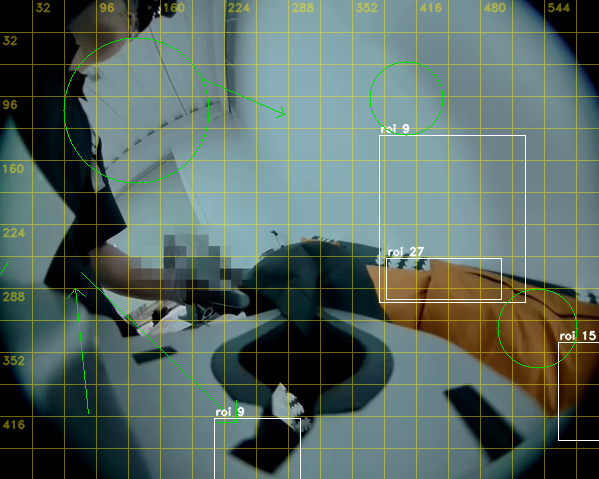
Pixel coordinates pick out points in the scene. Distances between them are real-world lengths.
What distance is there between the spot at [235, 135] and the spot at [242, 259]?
roughly 172.4 centimetres
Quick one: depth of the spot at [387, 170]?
roughly 39.0 centimetres
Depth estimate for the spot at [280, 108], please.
roughly 69.7 centimetres
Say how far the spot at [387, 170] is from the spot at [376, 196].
roughly 11.0 centimetres
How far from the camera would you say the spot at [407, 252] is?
roughly 44.7 centimetres
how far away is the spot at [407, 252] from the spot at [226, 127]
roughly 240.5 centimetres
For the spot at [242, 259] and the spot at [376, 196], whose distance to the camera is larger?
the spot at [242, 259]
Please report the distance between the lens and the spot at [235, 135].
roughly 158.2 centimetres
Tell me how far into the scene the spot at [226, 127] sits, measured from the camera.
roughly 153.2 centimetres
